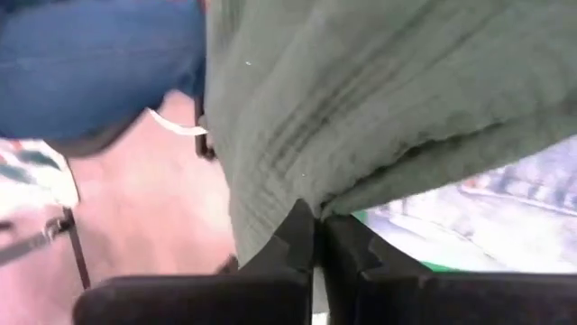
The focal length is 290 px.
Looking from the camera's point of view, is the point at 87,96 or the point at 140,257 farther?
the point at 140,257

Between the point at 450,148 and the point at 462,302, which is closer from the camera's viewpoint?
the point at 462,302

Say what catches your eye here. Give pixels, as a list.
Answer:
- olive-green garment (288, 149)

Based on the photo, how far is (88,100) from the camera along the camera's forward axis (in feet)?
1.586

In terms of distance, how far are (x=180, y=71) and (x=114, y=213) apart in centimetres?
143.2

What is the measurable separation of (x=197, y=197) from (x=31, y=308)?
6.076ft

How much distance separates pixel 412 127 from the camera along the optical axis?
0.089 meters

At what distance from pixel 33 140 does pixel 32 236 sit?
1276 millimetres

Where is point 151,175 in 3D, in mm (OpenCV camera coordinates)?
(-674, 60, 1435)

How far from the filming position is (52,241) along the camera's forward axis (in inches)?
61.91

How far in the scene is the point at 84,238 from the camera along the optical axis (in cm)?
173.0

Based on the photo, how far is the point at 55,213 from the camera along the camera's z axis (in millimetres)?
1713

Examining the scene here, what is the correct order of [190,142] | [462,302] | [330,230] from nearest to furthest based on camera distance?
[462,302] < [330,230] < [190,142]

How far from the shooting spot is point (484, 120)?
88 millimetres

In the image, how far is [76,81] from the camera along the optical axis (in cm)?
45.9

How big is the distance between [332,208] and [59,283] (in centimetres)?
251.5

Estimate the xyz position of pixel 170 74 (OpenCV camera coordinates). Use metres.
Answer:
(-0.190, -0.144, 0.472)

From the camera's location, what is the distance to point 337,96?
0.362 feet
